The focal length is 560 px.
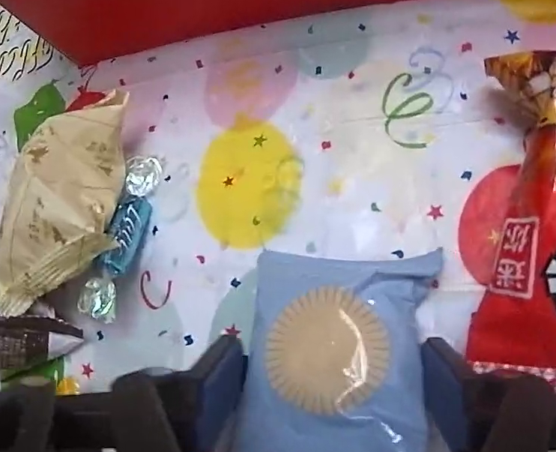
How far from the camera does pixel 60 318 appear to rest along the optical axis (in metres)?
0.213

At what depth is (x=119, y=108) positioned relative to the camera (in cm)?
20.8

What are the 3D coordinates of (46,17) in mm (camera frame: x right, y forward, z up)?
(-103, 218, 90)

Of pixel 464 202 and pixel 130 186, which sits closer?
pixel 464 202

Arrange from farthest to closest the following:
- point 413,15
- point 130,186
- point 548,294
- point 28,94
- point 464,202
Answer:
point 28,94, point 130,186, point 413,15, point 464,202, point 548,294

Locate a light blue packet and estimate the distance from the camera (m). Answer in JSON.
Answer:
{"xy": [329, 353], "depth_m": 0.138}

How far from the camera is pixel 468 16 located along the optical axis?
0.620 feet

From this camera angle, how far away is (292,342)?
0.142 metres

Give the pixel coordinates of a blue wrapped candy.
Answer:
[127,234]

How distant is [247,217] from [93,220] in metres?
0.057

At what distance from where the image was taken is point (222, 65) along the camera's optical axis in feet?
0.740

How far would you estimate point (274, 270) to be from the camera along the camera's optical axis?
15.8cm

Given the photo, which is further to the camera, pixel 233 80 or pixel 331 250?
pixel 233 80

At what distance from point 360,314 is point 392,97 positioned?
0.087 metres

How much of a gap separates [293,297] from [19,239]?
101mm

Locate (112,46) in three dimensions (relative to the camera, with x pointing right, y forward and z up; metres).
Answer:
(-0.078, 0.242, 0.082)

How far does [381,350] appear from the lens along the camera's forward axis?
0.447 feet

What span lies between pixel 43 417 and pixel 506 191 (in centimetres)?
14.7

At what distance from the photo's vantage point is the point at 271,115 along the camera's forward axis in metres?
0.210
